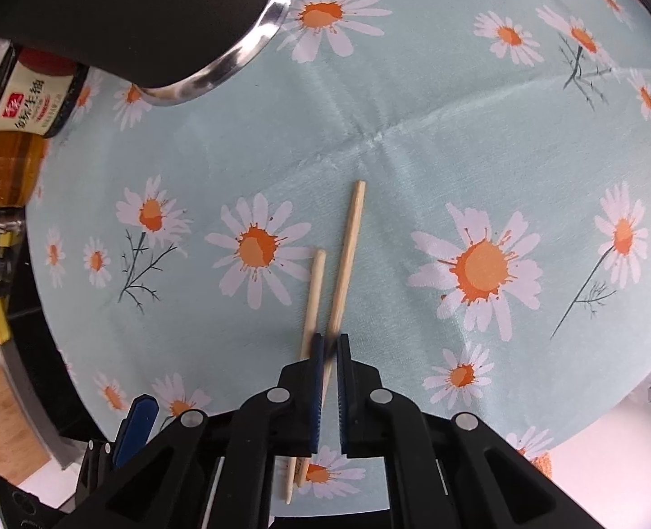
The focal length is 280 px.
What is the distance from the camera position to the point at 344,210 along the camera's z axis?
11.8 cm

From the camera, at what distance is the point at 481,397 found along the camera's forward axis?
0.116m

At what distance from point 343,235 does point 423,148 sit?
5.3 cm

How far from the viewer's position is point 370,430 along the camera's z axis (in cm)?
6.6

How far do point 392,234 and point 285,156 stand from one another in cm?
5.9

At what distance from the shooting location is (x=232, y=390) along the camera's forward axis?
0.473 ft

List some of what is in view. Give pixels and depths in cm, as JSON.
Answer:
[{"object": "daisy tablecloth", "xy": [423, 156], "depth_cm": 10.8}]

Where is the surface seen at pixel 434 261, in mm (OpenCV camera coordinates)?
(47, -1, 113)

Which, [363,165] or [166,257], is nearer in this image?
[363,165]

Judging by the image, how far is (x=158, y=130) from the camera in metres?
0.131

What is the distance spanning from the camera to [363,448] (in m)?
0.063

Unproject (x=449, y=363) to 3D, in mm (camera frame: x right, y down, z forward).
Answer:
(60, 48, 118)

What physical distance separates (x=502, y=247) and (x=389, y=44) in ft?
0.364

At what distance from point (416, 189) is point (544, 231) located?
0.220 feet

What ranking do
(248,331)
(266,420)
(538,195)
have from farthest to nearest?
(248,331) → (538,195) → (266,420)

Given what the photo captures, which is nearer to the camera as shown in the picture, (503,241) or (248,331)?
(503,241)

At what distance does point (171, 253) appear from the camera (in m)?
0.139

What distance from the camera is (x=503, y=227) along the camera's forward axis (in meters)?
0.104
